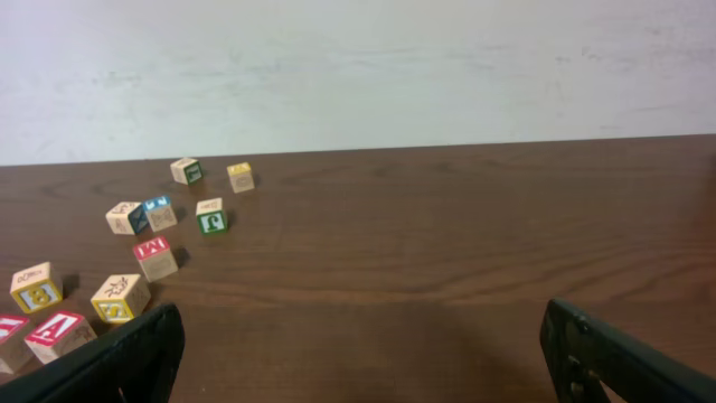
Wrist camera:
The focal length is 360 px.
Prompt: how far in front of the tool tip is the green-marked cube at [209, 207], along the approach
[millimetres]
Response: 308 mm more.

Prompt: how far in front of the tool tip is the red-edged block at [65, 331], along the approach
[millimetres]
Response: 137 mm more.

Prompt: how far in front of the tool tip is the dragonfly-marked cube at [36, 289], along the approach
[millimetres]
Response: 194 mm more.

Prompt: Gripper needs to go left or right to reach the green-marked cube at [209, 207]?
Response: Easy: left.

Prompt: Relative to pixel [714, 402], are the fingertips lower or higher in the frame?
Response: In the frame, the fingertips appear higher than pixel [714, 402].

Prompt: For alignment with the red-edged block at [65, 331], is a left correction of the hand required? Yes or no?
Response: yes

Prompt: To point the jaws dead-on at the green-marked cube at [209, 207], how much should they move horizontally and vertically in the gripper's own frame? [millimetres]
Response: To line the gripper up with the green-marked cube at [209, 207] in its own frame, it should move 171 mm to the left and 112 mm down.

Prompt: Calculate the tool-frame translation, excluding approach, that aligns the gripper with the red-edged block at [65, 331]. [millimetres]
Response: Aligning the claw with the red-edged block at [65, 331] in the gripper frame takes 224 mm to the left and 137 mm down.

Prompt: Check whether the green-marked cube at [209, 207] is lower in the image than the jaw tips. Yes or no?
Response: No.

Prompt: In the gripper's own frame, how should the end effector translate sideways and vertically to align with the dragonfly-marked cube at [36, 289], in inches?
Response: You'd move 11.6 in to the left and 5.6 in down.

